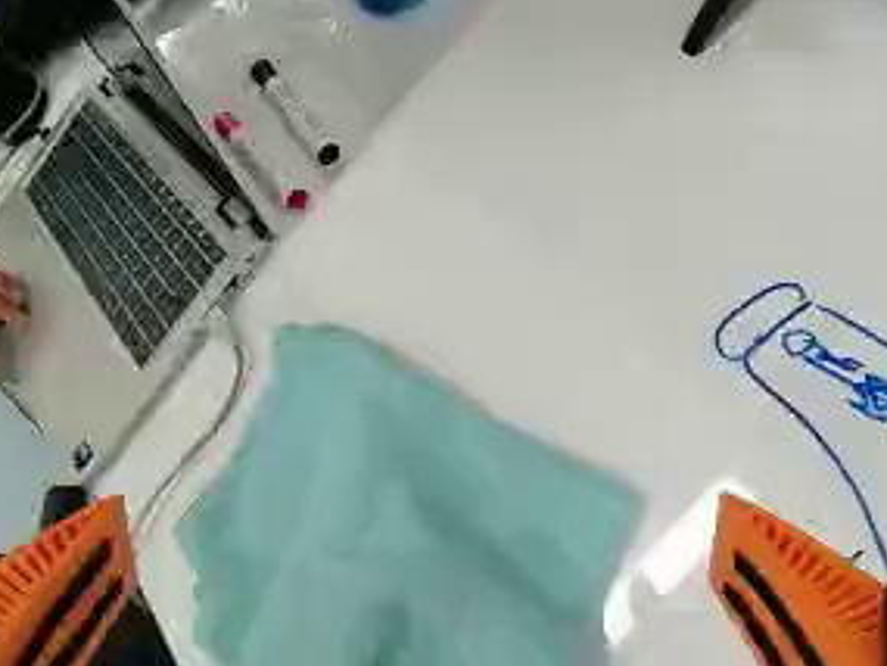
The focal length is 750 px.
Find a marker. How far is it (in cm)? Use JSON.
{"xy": [278, 94], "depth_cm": 52.5}
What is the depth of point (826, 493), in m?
0.29
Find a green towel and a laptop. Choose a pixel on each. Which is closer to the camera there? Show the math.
Green towel: pixel (403, 561), depth ~ 34.4 cm
Laptop: pixel (126, 244), depth ~ 56.7 cm
Depths: 34.4 < 56.7
Closer to the camera: green towel
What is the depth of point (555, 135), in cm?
41.0
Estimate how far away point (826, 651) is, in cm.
13.0
